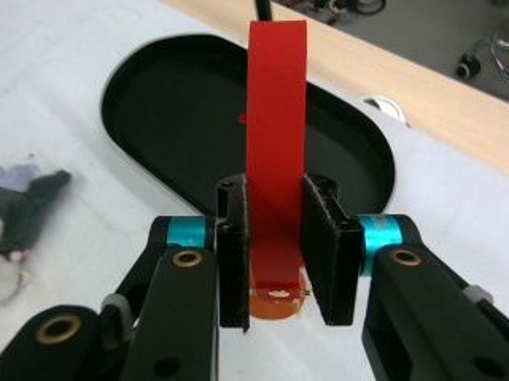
1. How wide is the red strap where the fingers would close on it? Tell me briefly.
Approximately 0.6 in.
2. Before I go further, how long is the red strap? Answer in a sentence.
My estimate is 3.5 in.
3. What's the distance to the red strap from the camera position? Tell me briefly.
Roughly 3.7 in from the viewpoint.
